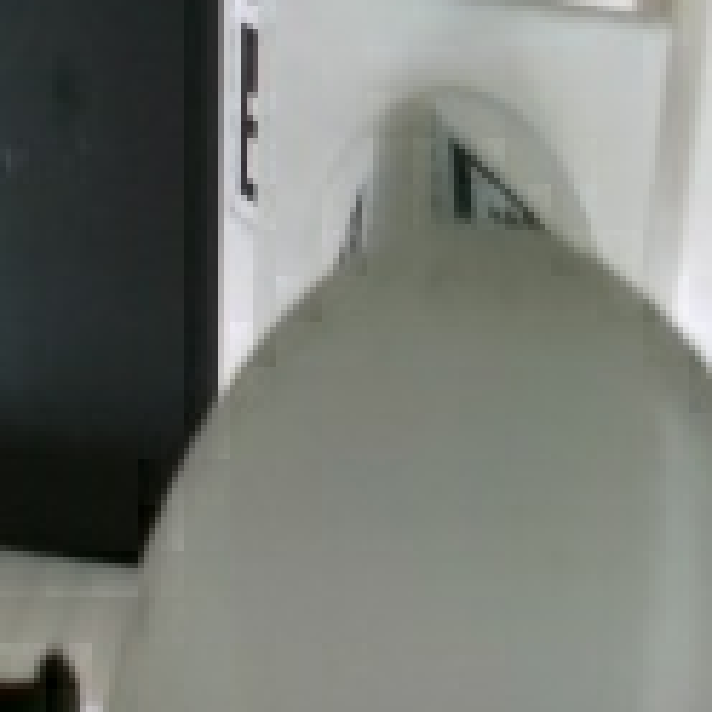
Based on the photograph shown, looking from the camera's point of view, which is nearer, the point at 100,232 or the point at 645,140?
the point at 645,140

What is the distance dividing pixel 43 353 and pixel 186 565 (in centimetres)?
15.3

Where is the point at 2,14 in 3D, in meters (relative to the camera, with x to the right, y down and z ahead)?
(-0.072, -0.039, 0.189)

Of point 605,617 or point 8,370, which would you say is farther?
point 8,370

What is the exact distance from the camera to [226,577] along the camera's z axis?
0.065m

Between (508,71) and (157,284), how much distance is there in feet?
0.334

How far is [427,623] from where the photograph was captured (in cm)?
6.4

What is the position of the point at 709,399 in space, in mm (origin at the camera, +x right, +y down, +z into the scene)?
(28, 2, 70)

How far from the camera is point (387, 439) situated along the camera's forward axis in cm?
6.6

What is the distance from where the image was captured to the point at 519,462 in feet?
0.216

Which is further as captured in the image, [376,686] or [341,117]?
[341,117]

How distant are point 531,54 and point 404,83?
0.018 meters

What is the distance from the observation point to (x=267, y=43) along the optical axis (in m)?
0.125

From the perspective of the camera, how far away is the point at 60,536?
21.8cm

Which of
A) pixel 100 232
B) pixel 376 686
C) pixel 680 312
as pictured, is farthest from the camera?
pixel 100 232

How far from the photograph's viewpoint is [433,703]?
0.207 ft

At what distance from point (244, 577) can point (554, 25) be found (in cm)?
7.6

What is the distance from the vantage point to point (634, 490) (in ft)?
0.216

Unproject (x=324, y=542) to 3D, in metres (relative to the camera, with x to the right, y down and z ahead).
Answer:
(-0.002, 0.007, 0.065)

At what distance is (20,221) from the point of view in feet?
0.656

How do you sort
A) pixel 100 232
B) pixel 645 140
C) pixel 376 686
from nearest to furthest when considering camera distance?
pixel 376 686 → pixel 645 140 → pixel 100 232

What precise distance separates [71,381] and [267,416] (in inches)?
6.03
